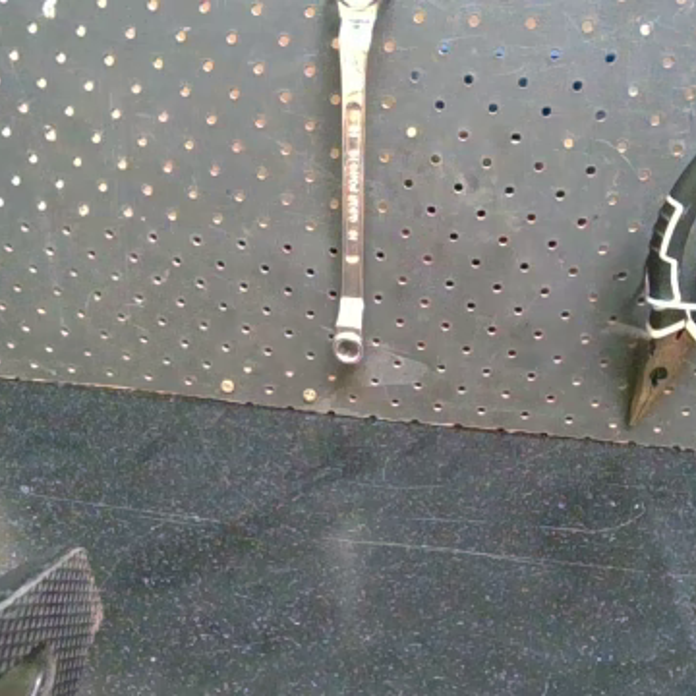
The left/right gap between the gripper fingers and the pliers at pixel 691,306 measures 134 millimeters to the right.
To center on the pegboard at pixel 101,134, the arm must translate left.
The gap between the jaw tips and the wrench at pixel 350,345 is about 276 millimeters.
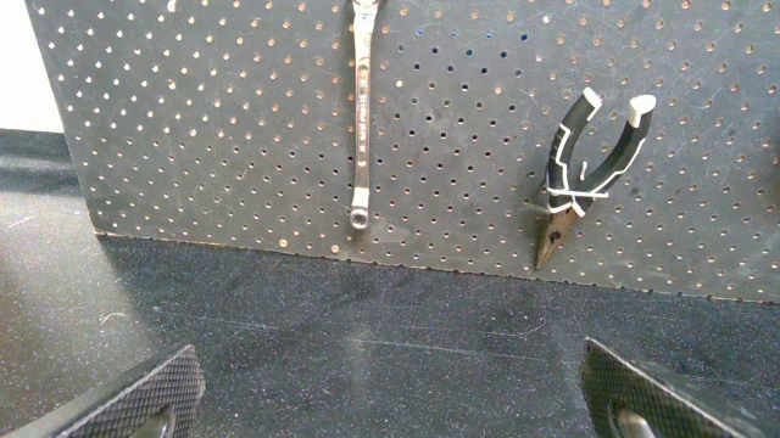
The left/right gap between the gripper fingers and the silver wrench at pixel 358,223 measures 38 millimeters to the left.
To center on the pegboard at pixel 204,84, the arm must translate left.
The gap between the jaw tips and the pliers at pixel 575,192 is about 259 millimeters.
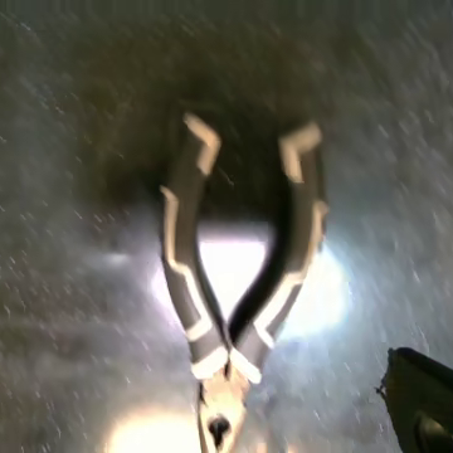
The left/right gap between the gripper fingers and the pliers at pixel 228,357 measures 16 millimeters to the right.
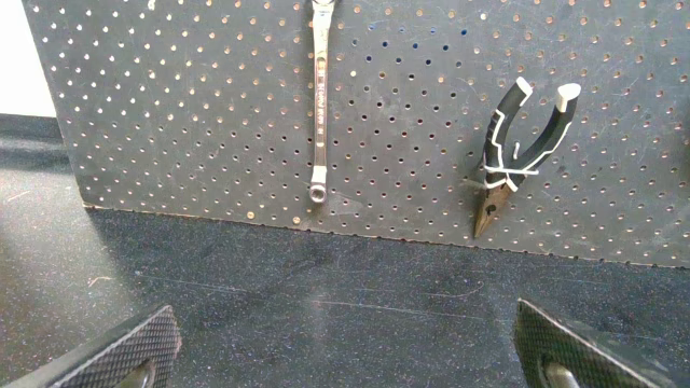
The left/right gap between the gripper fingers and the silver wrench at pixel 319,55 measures 32 millimeters to the left.
